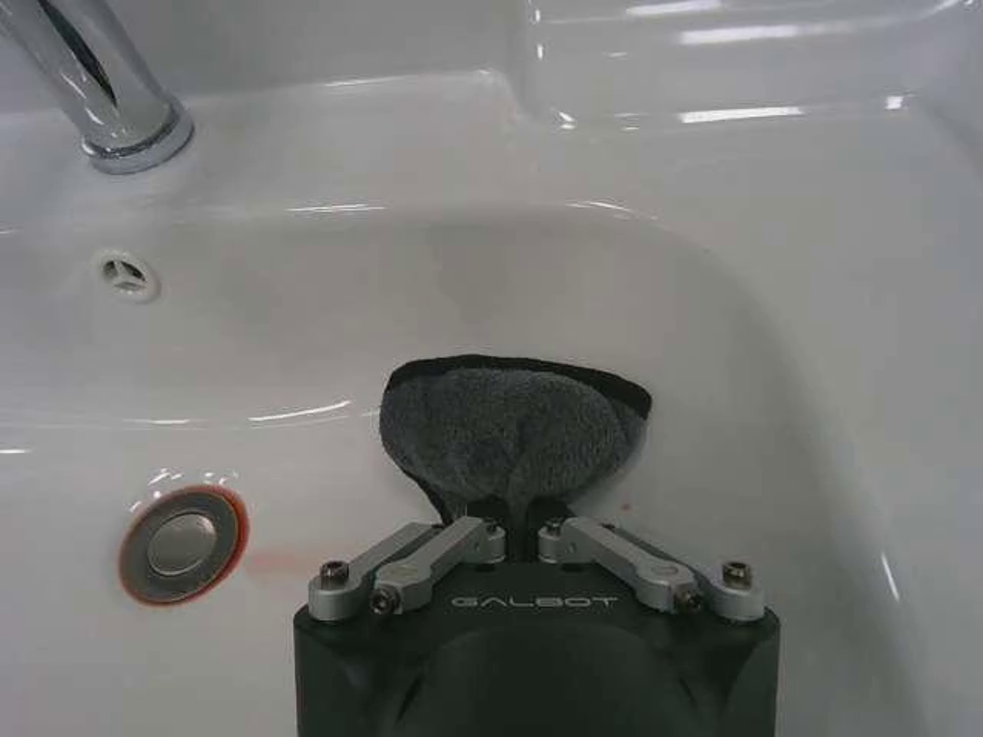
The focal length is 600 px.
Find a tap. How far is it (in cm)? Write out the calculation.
Pixel: (134, 126)
Edges: (56, 98), (133, 46)
Size in the image = √((133 − 56)² + (98 − 46)²) = 93 px
Actual size ≈ 3.9 cm
Distance from the camera = focal length × actual size / size in the image = 600 × 3.9 / 93 = 25.2 cm
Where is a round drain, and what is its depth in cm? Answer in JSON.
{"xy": [189, 533], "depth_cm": 29.9}
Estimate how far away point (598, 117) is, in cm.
26.4
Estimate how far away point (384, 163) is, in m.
0.261
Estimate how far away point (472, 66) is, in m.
0.285
